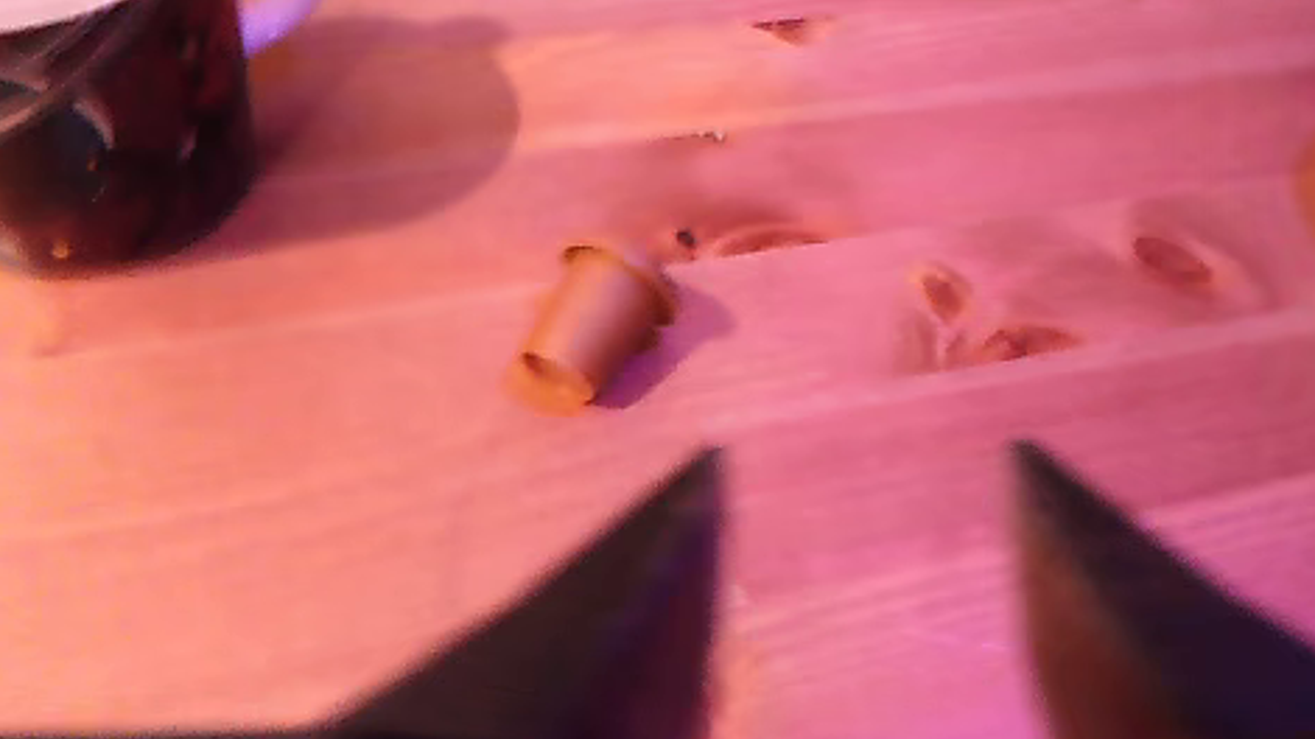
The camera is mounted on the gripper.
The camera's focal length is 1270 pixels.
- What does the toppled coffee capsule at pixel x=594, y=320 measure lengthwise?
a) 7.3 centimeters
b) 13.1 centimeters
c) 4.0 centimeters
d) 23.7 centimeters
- c) 4.0 centimeters
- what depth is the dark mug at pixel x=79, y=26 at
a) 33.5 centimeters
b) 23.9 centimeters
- b) 23.9 centimeters
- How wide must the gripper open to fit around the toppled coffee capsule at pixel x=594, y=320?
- 2.4 centimeters.
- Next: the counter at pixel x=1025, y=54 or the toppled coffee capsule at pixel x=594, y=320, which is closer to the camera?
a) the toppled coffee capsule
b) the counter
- a) the toppled coffee capsule
